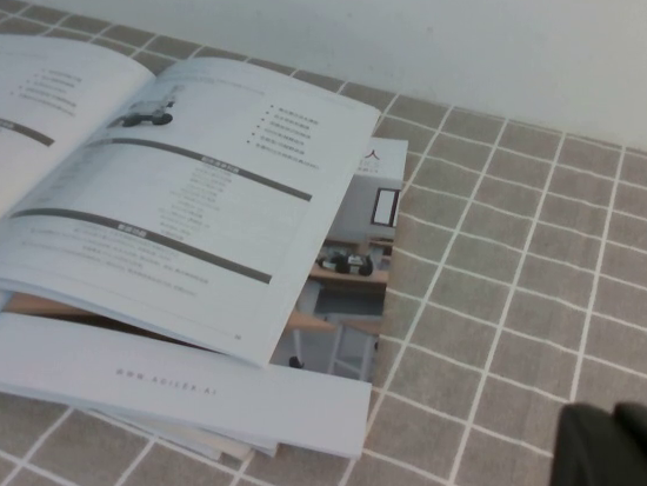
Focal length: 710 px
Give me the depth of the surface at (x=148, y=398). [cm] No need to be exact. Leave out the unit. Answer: 37
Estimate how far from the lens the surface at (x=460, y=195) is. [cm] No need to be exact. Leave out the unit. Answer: 55
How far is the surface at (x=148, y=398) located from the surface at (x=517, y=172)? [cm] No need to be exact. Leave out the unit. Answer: 36
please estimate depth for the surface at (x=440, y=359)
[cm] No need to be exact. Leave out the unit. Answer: 43
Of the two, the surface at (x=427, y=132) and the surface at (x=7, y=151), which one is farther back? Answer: surface at (x=427, y=132)
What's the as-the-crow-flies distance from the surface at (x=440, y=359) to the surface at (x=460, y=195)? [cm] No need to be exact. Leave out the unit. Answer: 17
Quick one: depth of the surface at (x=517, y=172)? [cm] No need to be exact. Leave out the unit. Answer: 58
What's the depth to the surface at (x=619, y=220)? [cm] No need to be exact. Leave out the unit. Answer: 55
